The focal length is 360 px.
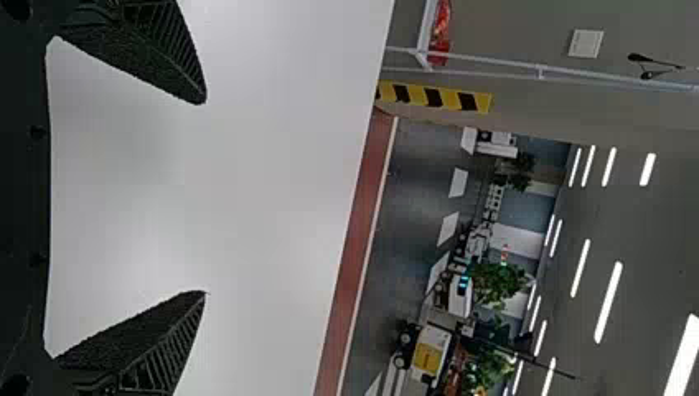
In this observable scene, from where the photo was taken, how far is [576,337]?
21.432 ft

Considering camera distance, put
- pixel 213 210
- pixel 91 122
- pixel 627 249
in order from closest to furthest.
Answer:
pixel 91 122 → pixel 213 210 → pixel 627 249

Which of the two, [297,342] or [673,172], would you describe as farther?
[673,172]

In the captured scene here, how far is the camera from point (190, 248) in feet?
0.884

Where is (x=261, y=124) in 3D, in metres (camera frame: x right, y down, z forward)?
(-0.076, -0.062, 0.307)

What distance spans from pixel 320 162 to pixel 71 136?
254 mm

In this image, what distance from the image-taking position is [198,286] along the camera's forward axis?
0.940 feet

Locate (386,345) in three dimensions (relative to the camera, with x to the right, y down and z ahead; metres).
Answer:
(0.494, 1.999, 4.772)

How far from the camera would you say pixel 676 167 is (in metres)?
4.254

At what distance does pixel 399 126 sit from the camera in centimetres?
327.6

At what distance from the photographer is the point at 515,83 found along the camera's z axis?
1.814 metres

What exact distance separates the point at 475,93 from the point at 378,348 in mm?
3507

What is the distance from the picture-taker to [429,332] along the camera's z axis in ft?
17.399

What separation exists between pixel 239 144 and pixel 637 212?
644.0cm

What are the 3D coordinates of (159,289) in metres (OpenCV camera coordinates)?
(-0.136, 0.066, 0.253)

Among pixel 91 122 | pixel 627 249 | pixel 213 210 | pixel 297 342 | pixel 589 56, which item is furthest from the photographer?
pixel 627 249

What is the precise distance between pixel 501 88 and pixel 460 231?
314.71 inches

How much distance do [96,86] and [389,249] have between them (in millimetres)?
3815

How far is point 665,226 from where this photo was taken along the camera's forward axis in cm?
414.3

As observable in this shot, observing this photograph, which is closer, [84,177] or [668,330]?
[84,177]

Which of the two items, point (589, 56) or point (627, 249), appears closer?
point (589, 56)

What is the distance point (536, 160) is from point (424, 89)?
12790 mm

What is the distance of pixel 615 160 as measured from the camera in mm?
6906
